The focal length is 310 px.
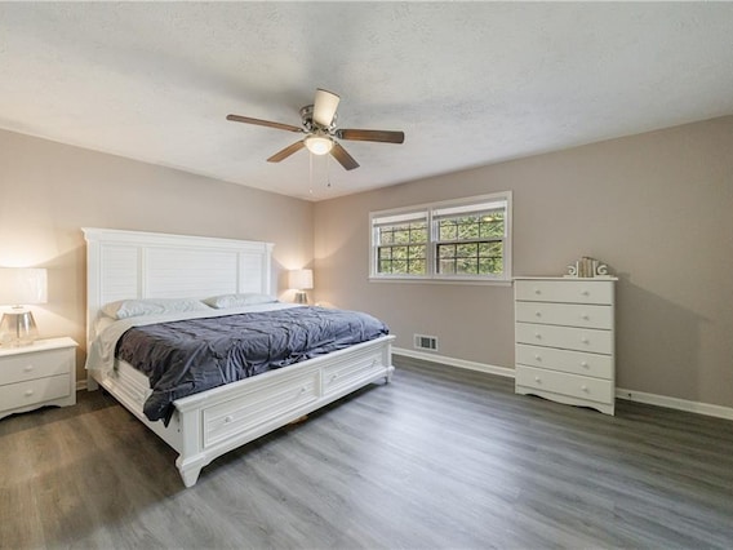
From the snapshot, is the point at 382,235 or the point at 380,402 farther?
the point at 382,235

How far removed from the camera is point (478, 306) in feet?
12.7

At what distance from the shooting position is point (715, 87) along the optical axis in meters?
2.16

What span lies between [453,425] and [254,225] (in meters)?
3.87

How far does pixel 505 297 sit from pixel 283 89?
3065 mm

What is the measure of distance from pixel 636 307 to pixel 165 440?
4.00 m

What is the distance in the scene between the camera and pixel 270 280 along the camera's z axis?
4.98 m

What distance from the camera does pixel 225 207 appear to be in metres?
4.48

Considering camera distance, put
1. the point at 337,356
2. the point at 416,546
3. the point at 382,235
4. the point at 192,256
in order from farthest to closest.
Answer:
the point at 382,235
the point at 192,256
the point at 337,356
the point at 416,546

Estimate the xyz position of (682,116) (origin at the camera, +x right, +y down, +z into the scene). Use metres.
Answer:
(2.62, -1.31, 2.58)

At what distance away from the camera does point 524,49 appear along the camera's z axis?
181 cm

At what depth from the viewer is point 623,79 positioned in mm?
2082

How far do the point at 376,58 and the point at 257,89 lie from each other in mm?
889

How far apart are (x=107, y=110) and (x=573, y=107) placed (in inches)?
146

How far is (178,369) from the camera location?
74.4 inches

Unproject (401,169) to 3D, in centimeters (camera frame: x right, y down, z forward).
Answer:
(45, -132, 394)

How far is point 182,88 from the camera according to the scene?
223 cm

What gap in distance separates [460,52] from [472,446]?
2.54 m

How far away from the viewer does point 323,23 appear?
164 cm

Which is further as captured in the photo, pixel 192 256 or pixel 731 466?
pixel 192 256

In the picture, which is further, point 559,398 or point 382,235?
point 382,235

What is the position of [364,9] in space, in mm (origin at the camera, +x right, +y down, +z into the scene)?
(-8, -1298, 1543)

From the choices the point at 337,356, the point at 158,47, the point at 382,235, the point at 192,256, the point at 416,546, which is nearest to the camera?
the point at 416,546
